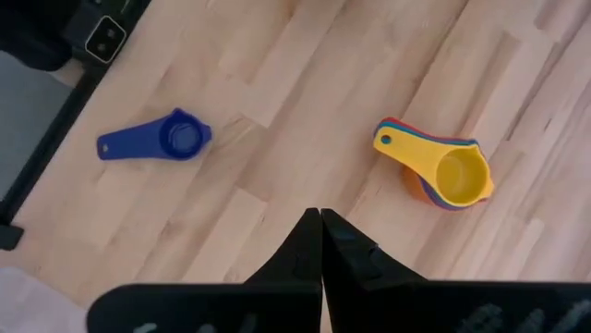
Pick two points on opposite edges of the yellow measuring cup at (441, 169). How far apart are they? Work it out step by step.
Real size ≈ 12.4 cm
Edge pixels: (384, 154), (492, 183)
Apparent size = √((492 − 384)² + (183 − 154)²) = 112 px
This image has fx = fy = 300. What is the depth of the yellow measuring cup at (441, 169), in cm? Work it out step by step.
Depth = focal length × real size ÷ apparent size = 300 × 12.4 ÷ 112 = 33.2 cm
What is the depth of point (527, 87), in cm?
40.4
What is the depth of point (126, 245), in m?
0.352
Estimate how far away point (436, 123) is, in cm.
39.0
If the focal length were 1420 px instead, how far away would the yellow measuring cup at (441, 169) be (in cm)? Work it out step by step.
Depth = focal length × real size ÷ apparent size = 1420 × 12.4 ÷ 112 = 157.2 cm
